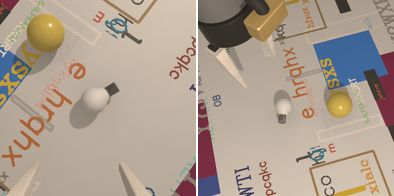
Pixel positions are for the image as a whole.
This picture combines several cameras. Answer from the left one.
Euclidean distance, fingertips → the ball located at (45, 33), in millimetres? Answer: It measures 122 millimetres.
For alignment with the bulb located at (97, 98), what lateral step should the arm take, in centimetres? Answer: Close to 1.8 centimetres right.
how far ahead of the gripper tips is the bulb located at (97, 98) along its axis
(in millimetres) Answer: Still 34 millimetres.
